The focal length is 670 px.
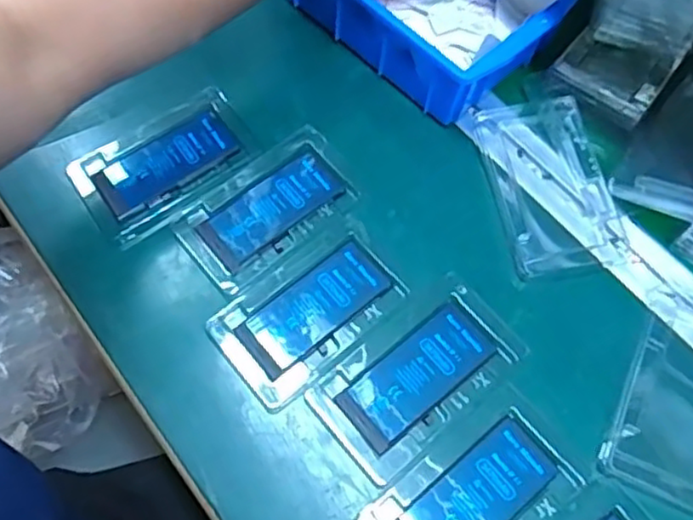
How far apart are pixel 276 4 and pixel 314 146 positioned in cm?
13.8

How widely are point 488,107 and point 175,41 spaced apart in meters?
0.236

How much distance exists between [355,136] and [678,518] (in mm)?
320

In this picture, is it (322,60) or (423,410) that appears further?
(322,60)

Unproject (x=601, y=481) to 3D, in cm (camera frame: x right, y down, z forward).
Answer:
(14.9, 13.0, 40.1)

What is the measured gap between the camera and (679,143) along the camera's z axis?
509 mm

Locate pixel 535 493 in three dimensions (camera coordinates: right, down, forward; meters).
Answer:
(0.109, 0.135, 0.396)

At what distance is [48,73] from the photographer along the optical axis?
36.4 centimetres

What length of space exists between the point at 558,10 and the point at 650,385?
26.1 cm

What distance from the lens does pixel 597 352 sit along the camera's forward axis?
16.93 inches

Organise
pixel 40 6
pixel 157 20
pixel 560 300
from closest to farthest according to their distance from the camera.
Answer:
pixel 40 6 → pixel 157 20 → pixel 560 300

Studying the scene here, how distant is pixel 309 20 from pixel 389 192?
164 millimetres

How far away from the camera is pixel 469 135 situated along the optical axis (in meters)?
0.499

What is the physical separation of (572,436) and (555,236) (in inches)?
5.19

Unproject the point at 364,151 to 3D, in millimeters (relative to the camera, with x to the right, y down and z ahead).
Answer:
(13, -80, 497)

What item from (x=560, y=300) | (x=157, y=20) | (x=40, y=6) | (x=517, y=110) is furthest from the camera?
(x=517, y=110)

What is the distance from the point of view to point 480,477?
0.397 m

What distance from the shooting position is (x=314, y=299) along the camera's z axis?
1.433 ft

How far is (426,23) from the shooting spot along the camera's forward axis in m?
0.506

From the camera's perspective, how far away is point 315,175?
0.477 meters

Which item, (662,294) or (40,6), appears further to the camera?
(662,294)

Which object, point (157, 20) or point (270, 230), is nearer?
point (157, 20)

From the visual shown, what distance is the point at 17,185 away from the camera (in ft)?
1.561
